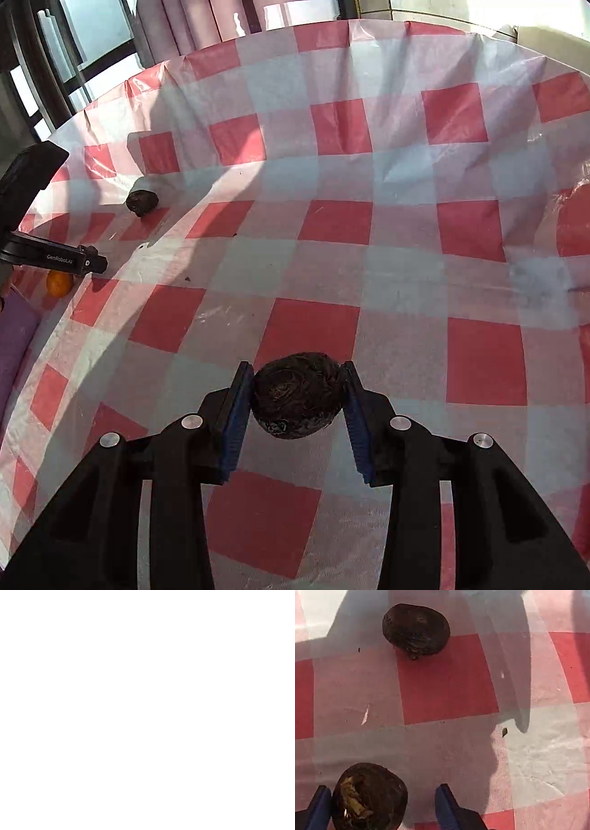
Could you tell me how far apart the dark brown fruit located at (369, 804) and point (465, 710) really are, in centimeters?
7.4
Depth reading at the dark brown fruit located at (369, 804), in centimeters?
10.1
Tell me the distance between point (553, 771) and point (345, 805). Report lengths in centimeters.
11.8
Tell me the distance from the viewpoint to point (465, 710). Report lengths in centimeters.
14.0
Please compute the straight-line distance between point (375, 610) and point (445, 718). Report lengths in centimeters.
8.3
